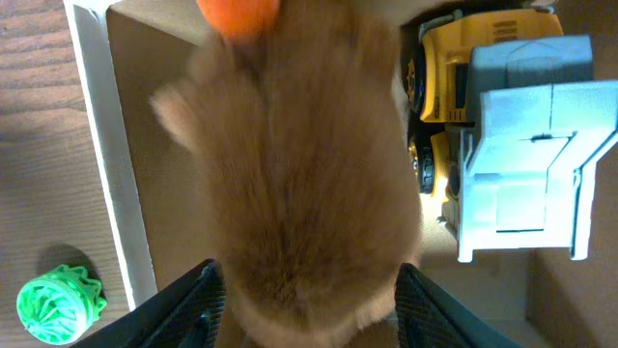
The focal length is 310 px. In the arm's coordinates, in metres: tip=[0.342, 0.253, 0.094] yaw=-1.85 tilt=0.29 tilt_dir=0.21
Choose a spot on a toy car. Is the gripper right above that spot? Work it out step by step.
Toy car: pixel (514, 135)
Going straight down, the gripper lands at: (305, 287)
Error right in the picture ≈ 0.066 m
Error up in the picture ≈ 0.046 m
Picture right, in the arm's axes = (cos(yaw), sin(yaw)) = (cos(-1.85), sin(-1.85)) = (-0.276, -0.961)
Picture up, in the arm's axes = (-sin(yaw), cos(yaw)) = (0.961, -0.276)
Move = error right * picture right + error up * picture up = 0.066 * (-0.276, -0.961) + 0.046 * (0.961, -0.276) = (0.026, -0.076) m
Goal = tip + move = (0.342, 0.253) + (0.026, -0.076) = (0.368, 0.177) m
Length of the move = sqrt(0.026^2 + (-0.076)^2) = 0.080 m
Lined up (within 0.02 m)? 0.080 >= 0.02, so no
